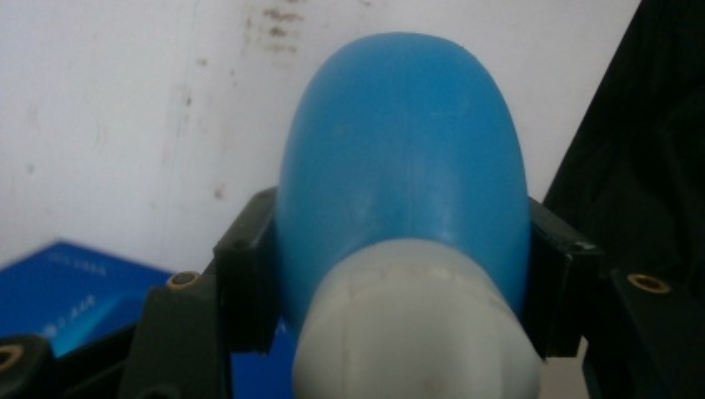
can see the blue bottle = Yes.
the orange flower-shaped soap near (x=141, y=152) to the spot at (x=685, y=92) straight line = Not in frame.
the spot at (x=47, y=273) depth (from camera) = 275 mm.
